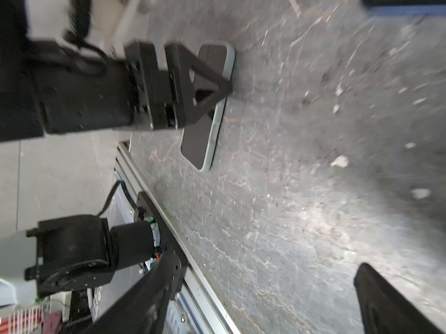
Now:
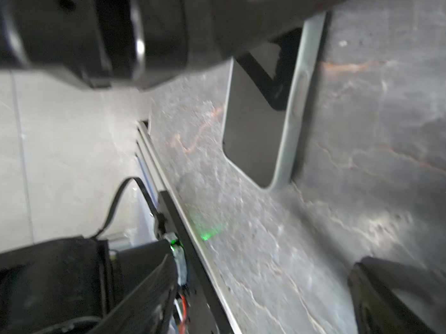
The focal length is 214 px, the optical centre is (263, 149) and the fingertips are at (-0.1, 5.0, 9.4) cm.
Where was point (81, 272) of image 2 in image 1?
[97, 235]
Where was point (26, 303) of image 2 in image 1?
[70, 248]
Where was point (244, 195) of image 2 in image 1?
[195, 181]
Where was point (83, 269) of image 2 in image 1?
[97, 234]
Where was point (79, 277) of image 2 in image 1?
[96, 238]
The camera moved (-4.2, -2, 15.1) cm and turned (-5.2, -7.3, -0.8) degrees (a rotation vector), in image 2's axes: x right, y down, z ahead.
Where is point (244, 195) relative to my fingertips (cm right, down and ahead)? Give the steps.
In image 1: (195, 181)
Lens distortion: small
With the camera's turn undone = (195, 181) rotated by (5.2, 7.3, 0.8) degrees = (224, 160)
Shift in y = 160 - 195 = -35 px
Pixels from centre = 160 - 149 = 11 px
Depth = (focal length × move down - pixels from centre × move ahead) / shift = (214 × (-2) - 11 × 15.1) / (-35) = (-428 - 166.1) / (-35) = -594.1 / (-35) = 17.0 cm
Right of the camera ≈ -1.5 cm
Down from the camera ≈ 3.4 cm
From the fingertips = (right, down, depth) - fingertips = (-1.5, 3.4, 17.0) - (-0.1, 5.0, 9.4) = (-1.4, -1.6, 7.6) cm
Would closing now pinch that exact spot? no
